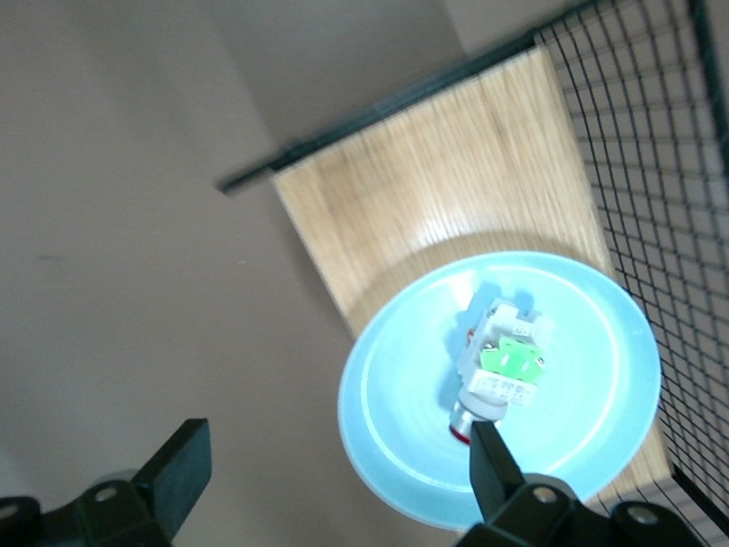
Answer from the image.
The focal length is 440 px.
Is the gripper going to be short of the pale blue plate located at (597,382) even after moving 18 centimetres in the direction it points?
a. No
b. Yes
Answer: a.
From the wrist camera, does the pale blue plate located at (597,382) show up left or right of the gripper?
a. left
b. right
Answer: b.
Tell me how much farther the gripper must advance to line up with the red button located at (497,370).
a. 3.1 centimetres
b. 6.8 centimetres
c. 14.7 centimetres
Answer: b.
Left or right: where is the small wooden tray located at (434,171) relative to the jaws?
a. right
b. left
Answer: a.
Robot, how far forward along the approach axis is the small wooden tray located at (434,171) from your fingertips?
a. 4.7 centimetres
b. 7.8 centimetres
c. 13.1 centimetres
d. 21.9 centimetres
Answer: b.
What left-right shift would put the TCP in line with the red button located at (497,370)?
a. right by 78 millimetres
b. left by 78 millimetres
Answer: a.
